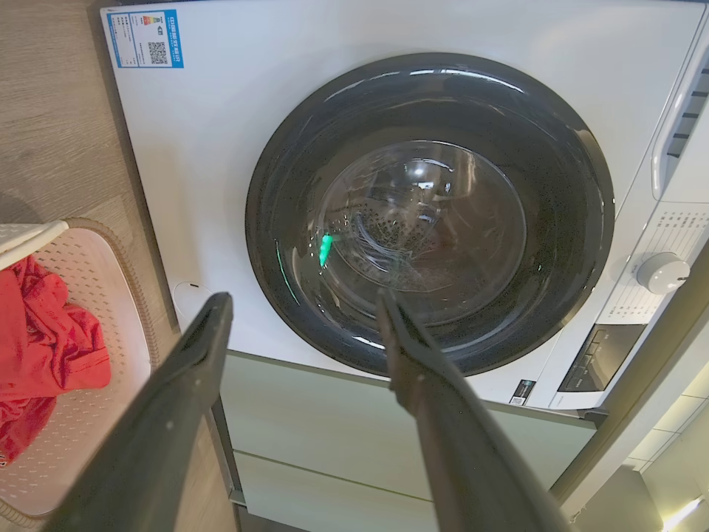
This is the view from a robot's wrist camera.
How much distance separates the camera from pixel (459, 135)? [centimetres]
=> 44.0 centimetres
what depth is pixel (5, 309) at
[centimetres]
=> 34.2 centimetres
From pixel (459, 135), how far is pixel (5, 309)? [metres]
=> 0.546 metres
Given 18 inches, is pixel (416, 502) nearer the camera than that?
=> no
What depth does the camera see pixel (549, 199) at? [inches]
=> 17.6 inches
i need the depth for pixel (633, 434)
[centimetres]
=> 64.9 centimetres
